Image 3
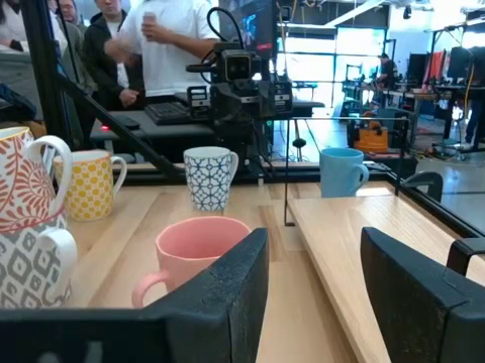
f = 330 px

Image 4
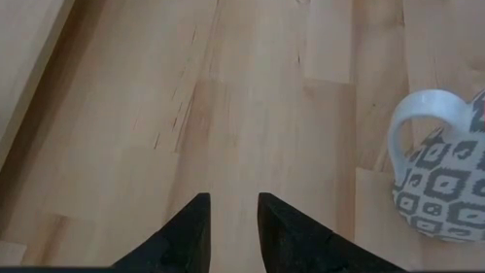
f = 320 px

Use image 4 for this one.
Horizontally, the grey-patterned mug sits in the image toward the right.
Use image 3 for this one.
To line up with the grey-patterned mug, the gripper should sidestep left.
